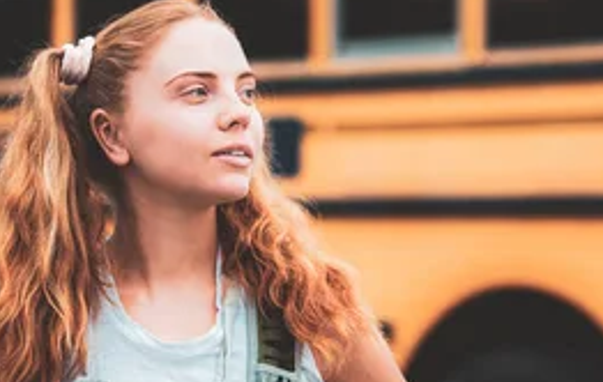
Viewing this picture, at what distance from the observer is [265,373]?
2.33 metres

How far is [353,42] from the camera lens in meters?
6.39

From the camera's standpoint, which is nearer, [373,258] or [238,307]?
[238,307]

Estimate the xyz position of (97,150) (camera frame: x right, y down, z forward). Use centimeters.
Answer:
(-21, -4, 258)

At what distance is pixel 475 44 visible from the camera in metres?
6.10

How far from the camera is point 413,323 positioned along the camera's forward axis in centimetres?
613

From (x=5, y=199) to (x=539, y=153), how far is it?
3606mm

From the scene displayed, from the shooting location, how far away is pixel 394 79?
20.5ft

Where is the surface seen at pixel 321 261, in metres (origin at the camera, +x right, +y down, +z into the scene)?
(0.02, 0.07, 2.43)

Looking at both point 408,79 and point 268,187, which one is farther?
point 408,79

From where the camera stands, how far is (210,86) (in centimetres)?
241

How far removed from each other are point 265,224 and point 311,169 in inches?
156

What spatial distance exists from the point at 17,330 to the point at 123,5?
184 inches

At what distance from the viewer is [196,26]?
2.44 m

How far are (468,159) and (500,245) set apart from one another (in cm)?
23

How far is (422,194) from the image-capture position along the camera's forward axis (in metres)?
6.18

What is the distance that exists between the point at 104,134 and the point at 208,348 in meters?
0.28

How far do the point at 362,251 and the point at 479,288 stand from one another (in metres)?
0.38

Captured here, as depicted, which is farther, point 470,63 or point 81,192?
point 470,63

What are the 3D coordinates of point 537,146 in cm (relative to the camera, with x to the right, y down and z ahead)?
(56, -11, 597)

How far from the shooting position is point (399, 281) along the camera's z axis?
620 cm
